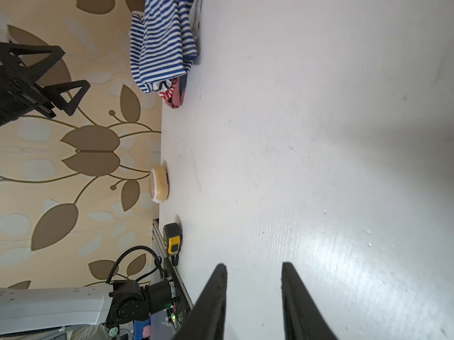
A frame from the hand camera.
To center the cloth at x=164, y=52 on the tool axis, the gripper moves 166 millimetres to the left and 109 millimetres up.
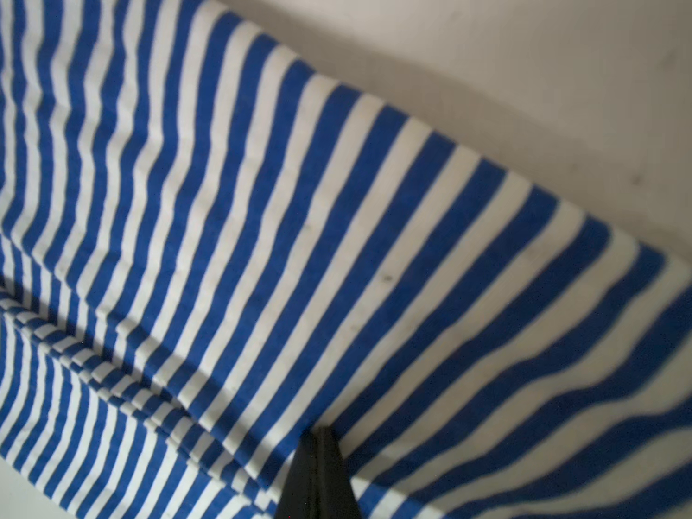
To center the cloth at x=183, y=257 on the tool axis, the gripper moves 38 millimetres to the left and 50 millimetres up.
